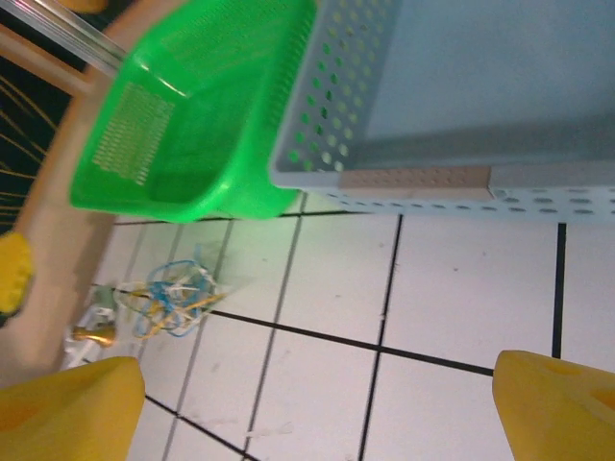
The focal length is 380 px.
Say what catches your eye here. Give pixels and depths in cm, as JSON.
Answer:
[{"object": "blue basket", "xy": [332, 107], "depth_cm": 28.8}, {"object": "green basket", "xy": [192, 125], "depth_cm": 53.6}, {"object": "white-tiled desk", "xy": [461, 288], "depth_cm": 23.2}]

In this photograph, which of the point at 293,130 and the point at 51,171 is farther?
the point at 51,171

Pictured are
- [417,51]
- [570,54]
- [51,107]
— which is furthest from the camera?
[51,107]

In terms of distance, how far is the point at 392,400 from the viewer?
0.771 feet

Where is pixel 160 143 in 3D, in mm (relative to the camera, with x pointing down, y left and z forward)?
(-136, 219, 566)

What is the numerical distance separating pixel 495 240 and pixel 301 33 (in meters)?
0.210

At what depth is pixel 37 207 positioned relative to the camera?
596 mm

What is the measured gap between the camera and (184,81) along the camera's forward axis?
1.818 feet

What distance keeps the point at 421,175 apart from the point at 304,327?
16.7 cm

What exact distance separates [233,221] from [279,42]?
0.624ft

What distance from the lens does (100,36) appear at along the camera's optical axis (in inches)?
24.93

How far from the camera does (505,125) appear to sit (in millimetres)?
244

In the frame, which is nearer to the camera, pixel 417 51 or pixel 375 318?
pixel 375 318

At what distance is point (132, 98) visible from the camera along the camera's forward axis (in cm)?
53.7

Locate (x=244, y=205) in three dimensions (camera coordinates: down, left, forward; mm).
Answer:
(-24, 51, 310)

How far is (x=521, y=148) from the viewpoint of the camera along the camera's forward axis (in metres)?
0.233

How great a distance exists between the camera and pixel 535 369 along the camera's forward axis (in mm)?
78

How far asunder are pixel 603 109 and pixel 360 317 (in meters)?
0.191
